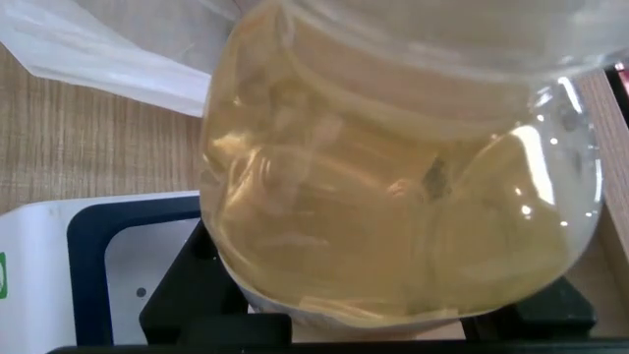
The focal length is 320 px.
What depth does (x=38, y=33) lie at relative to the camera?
0.138 metres

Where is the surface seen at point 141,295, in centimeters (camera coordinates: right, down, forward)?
(-8.5, 5.9, 15.7)

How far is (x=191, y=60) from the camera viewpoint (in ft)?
0.881

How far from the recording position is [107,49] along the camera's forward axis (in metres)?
0.158

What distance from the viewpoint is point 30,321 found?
12.8cm

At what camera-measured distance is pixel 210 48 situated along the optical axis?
0.948ft

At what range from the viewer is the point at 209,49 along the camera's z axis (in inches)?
11.33

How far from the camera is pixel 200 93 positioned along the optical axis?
202 millimetres

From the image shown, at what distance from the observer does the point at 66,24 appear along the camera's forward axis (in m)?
0.144

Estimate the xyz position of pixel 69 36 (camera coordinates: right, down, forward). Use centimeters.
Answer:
(-11.1, -6.3, 14.5)

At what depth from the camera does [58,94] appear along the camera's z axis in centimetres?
19.7
